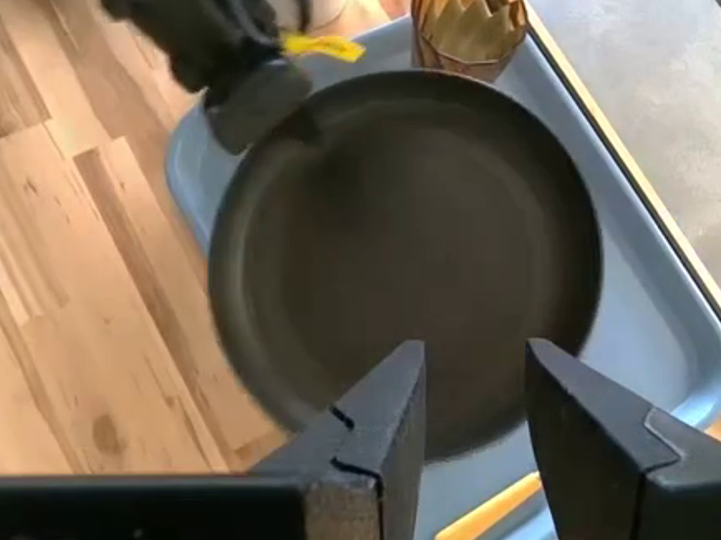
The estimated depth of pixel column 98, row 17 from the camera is 0.51 m.
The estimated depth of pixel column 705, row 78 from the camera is 1.51 m.
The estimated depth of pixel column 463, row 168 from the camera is 0.34 m.
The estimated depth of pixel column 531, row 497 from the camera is 0.42 m.
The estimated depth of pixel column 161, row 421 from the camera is 0.43 m.
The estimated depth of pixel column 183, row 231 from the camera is 0.47 m.
